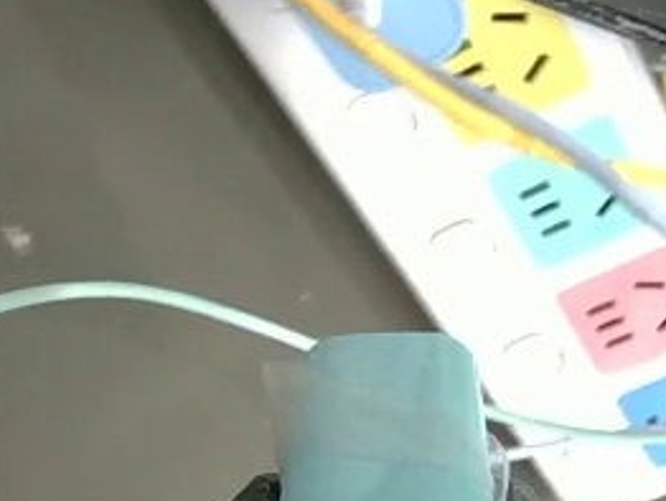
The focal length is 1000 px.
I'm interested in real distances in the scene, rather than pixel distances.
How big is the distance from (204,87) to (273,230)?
3.9cm

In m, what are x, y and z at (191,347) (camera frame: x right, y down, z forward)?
(-0.035, 0.024, 0.246)

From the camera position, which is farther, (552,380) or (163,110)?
(552,380)

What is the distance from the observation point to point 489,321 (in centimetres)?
26.9

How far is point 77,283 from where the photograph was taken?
22.7 centimetres

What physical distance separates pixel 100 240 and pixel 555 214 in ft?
0.365

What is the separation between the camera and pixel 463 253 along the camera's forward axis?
258 millimetres

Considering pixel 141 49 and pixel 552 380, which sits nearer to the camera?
pixel 141 49

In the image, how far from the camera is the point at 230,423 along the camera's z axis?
9.95 inches

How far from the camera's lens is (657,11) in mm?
220

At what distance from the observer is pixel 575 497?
0.993 feet

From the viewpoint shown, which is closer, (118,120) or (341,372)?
(341,372)

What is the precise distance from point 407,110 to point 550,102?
0.109ft

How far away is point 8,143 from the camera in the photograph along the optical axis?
22.0 centimetres

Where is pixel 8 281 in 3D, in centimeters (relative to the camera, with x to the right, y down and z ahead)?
(-7.0, 0.7, 21.9)

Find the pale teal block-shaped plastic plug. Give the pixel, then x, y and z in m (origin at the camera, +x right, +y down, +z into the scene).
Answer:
(377, 436), at (0.006, 0.024, 0.125)

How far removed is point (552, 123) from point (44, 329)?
0.126m

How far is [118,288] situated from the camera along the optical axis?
232 millimetres
